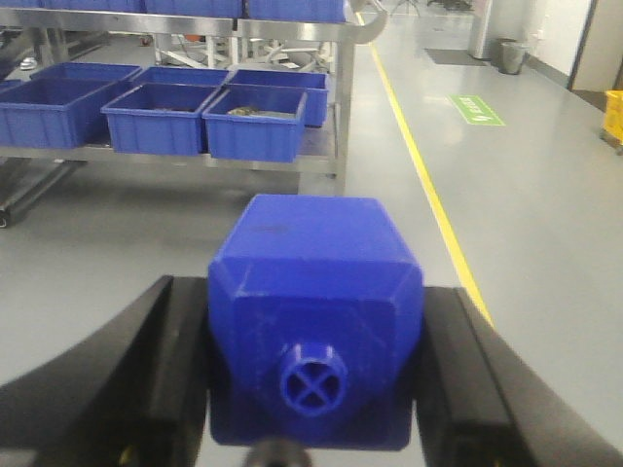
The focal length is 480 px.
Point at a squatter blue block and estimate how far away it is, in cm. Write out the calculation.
Position in the image: (313, 282)
Opposite edges: (209, 317), (421, 317)
Apparent span = 421 - 209 = 212 px
True span: about 4.2 cm
Distance = focal length * true span / apparent span = 480 * 4.2 / 212 = 9.5 cm
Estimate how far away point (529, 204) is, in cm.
238.7
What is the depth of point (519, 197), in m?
2.449
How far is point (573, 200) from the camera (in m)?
2.436
